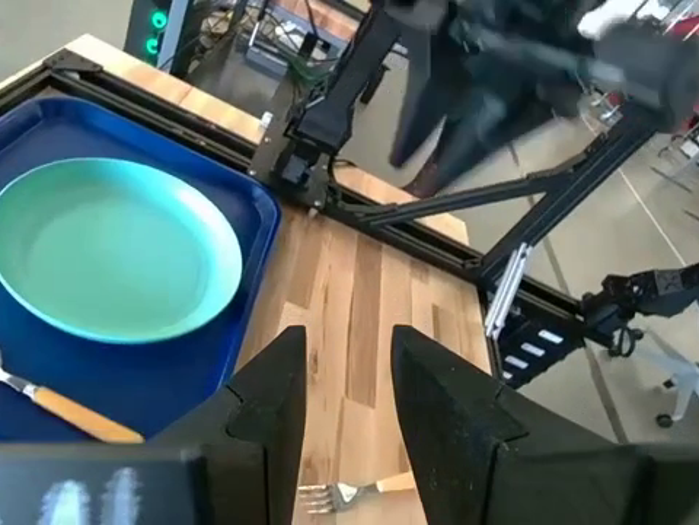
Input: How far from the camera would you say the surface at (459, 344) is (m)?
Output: 0.701
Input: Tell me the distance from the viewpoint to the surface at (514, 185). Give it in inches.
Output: 27.9
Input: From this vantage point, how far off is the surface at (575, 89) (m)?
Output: 0.231
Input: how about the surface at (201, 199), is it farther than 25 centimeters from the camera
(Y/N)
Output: Y
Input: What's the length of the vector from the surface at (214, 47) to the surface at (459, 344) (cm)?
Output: 246.0
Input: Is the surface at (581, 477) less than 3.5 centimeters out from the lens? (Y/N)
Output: N
